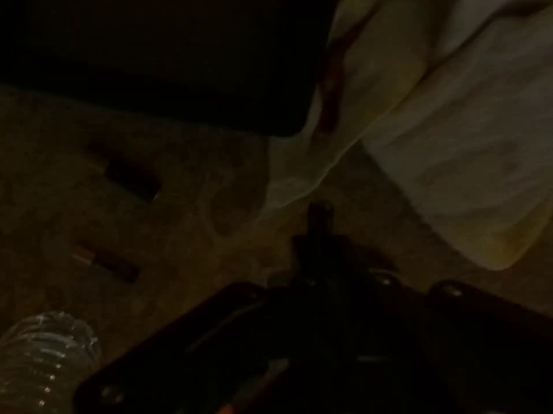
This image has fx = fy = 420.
the depth at the spot at x=204, y=296? About 28.9 cm.
How far would I have to move to get from the spot at x=55, y=173 to the spot at x=551, y=52 in a straight line? About 27.8 cm.
Calculate the distance from the spot at x=122, y=134 to the spot at x=220, y=80. About 6.8 cm.
Estimate depth: the spot at x=122, y=134. About 25.1 cm.
whats closer to the camera the spot at x=373, y=198 or the spot at x=551, y=52 The spot at x=551, y=52.
